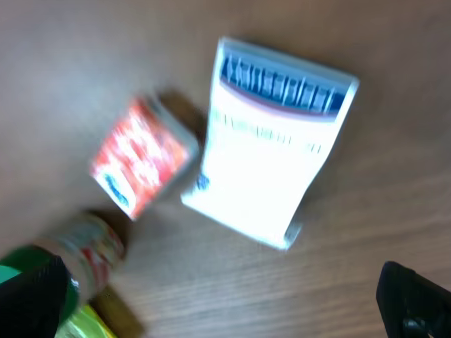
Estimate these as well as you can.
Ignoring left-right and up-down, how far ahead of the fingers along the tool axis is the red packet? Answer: 0.125 meters
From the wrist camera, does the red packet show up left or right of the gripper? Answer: left
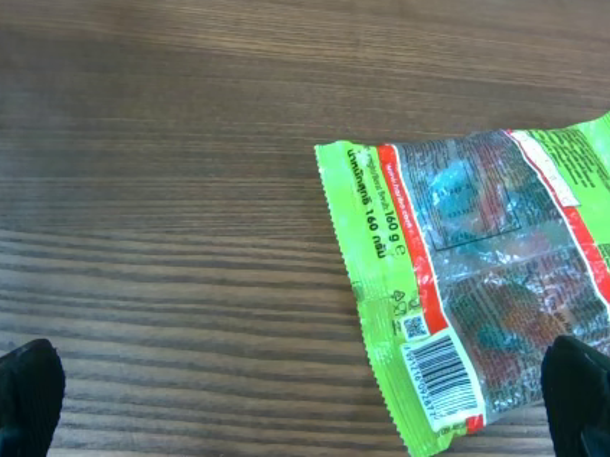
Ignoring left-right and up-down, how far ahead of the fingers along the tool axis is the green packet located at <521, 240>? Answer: 0.111 meters
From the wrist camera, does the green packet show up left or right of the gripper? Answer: right
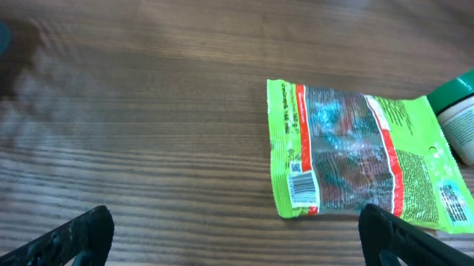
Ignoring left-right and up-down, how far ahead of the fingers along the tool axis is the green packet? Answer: 0.112 meters
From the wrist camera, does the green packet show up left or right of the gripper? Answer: right
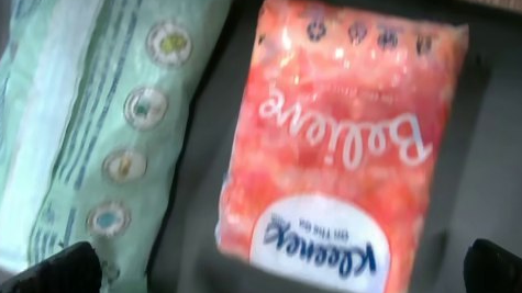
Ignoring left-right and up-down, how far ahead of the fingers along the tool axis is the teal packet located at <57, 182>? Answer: 0.013 meters
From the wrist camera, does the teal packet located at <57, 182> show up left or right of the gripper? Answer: left
